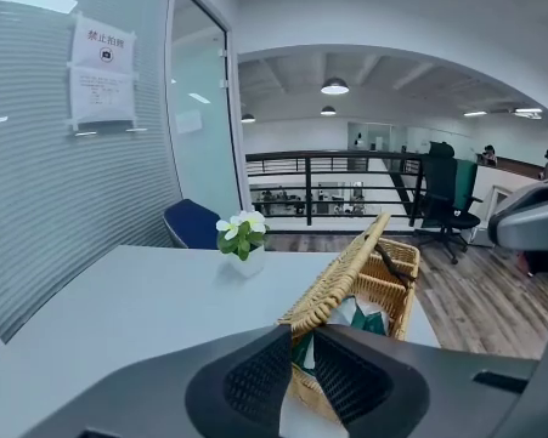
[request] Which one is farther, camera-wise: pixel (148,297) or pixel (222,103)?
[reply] pixel (222,103)
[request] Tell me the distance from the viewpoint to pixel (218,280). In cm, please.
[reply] 41.1 centimetres
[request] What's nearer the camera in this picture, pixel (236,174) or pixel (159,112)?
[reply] pixel (159,112)
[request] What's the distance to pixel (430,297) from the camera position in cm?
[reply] 98.3 centimetres
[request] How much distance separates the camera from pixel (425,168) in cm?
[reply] 147.3 centimetres
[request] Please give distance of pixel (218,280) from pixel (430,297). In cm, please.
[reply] 147.3 centimetres
